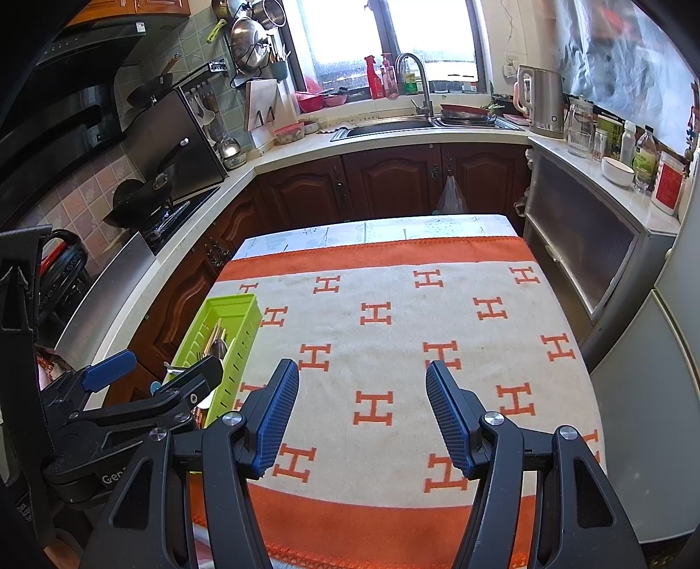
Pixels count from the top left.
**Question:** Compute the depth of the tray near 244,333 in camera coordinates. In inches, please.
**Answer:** 15.4in.

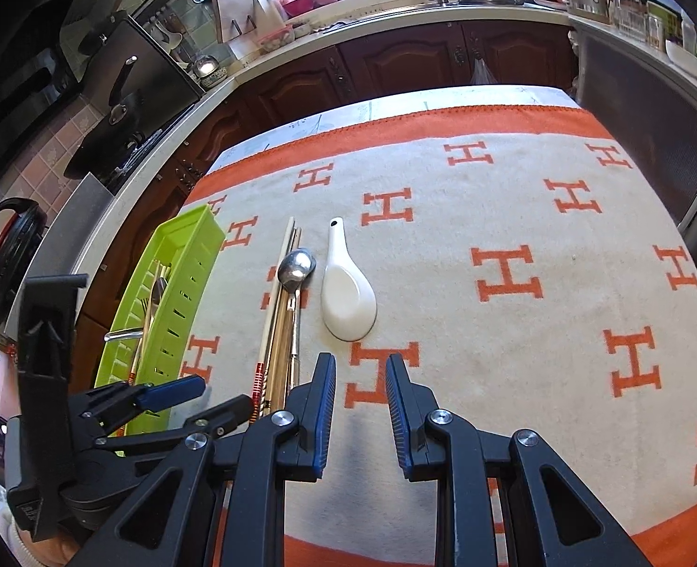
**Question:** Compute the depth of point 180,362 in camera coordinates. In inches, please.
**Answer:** 9.7in.

